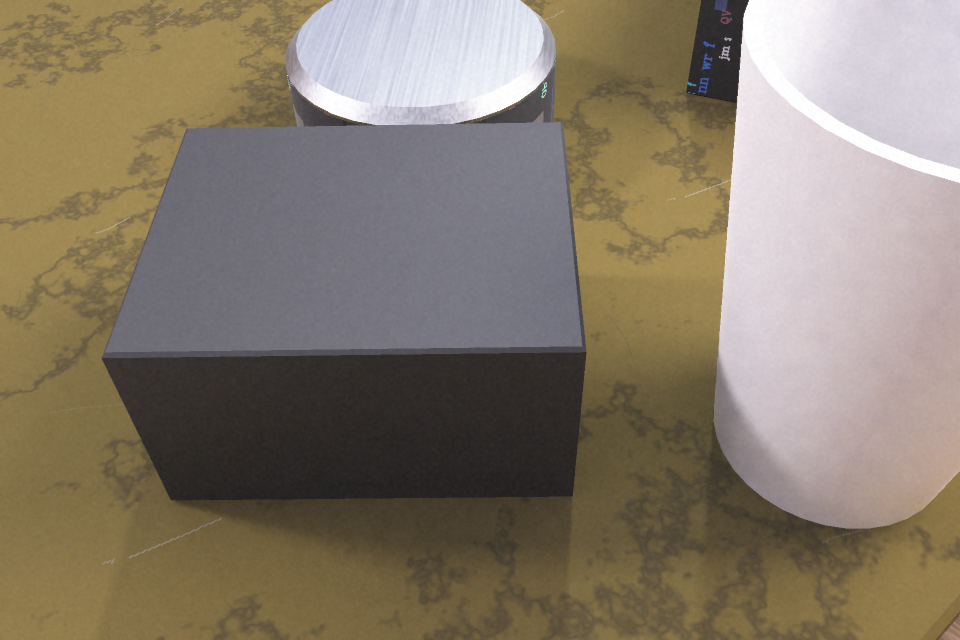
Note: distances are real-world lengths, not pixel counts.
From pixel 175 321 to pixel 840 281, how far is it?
124mm

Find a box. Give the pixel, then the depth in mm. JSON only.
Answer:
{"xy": [358, 315], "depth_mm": 184}

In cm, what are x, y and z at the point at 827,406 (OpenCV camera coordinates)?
(6.6, 1.6, 17.6)

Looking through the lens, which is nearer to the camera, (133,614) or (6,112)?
(133,614)

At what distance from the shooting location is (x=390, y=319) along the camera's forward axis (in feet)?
0.600

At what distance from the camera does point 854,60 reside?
18.9 cm

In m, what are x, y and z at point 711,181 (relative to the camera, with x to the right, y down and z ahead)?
(0.073, -0.044, 0.293)

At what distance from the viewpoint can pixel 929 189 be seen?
130 mm

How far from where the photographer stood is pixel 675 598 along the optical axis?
7.76 inches

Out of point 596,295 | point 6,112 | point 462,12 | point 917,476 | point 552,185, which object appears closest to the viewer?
point 917,476

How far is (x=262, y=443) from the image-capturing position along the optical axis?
0.199 m

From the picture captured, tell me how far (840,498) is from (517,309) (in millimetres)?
81

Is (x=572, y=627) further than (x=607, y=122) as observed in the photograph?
No

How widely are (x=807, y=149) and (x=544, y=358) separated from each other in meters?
0.062

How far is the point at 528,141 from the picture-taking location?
22.2 centimetres

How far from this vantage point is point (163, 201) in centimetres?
20.9

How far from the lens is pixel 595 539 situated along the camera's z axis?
0.207 m
